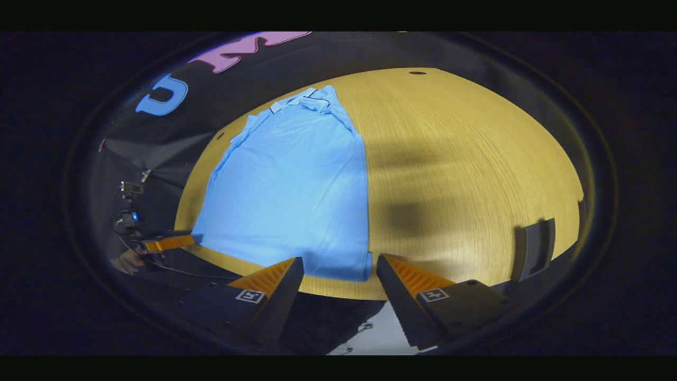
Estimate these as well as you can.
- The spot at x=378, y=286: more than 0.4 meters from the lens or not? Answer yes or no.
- no
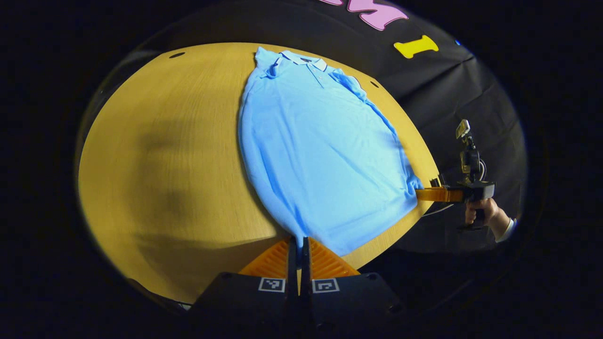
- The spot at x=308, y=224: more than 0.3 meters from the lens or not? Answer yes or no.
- no
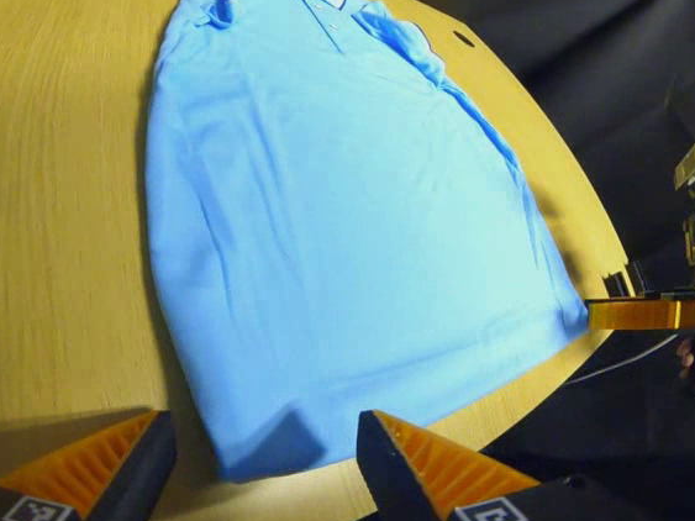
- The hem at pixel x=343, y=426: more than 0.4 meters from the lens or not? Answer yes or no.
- no
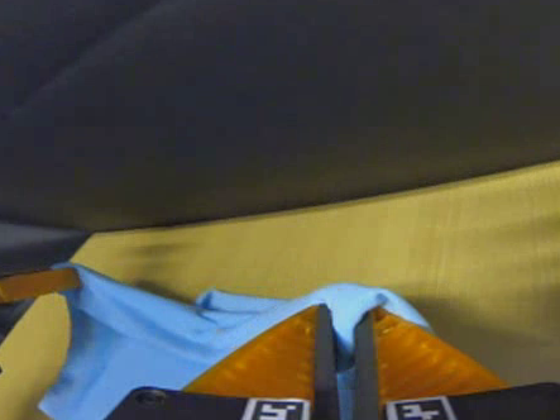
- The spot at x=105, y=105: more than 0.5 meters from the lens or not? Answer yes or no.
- no
